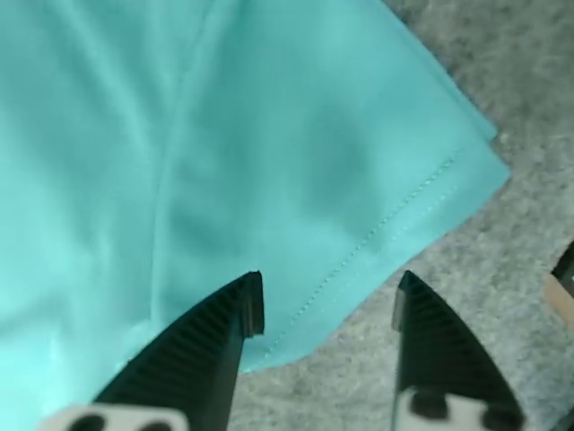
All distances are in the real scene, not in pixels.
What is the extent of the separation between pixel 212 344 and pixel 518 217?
0.10 m

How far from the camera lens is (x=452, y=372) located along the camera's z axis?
0.272ft

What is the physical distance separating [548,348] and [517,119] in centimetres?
11.4

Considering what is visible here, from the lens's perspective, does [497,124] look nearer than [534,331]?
Yes

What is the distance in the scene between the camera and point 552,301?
153mm

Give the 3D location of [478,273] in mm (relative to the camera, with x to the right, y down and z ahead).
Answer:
(70, 21, 143)

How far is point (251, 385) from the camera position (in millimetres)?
183

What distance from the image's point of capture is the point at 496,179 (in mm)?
120

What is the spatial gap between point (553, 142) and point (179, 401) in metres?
0.12

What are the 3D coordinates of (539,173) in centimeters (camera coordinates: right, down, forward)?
(7.6, -1.1, 12.0)

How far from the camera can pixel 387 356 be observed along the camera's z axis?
171 mm

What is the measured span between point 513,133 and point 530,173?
1.6 centimetres

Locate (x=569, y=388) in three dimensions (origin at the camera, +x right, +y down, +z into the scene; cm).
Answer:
(13.7, 8.3, 19.1)

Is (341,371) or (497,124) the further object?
(341,371)

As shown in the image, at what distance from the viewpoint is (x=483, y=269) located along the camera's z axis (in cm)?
14.3

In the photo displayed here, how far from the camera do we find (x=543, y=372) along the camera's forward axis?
0.18m

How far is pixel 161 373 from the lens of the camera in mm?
89

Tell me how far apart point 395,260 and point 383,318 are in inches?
1.20

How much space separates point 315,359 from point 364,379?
0.03 meters

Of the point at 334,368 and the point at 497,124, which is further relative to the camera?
the point at 334,368

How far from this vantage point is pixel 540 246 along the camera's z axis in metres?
0.14
